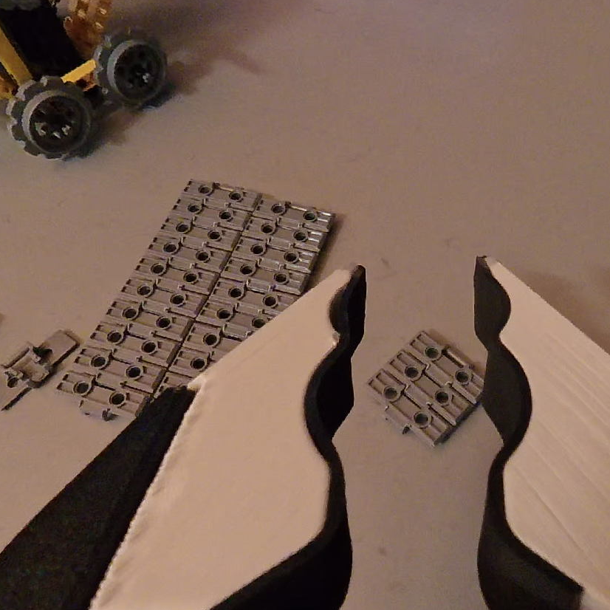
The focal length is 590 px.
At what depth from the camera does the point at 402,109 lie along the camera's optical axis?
0.325 m

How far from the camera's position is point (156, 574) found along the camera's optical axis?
7.1 centimetres

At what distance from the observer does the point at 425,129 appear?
1.032 ft

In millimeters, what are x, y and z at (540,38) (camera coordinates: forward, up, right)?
(340, 158, 144)

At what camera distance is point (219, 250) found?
28.4cm

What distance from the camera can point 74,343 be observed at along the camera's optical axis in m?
0.277

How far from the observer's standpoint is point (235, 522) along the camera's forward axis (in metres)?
0.075

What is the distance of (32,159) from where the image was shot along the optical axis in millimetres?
345

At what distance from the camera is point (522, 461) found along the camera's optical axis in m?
0.077

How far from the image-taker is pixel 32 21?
0.325m
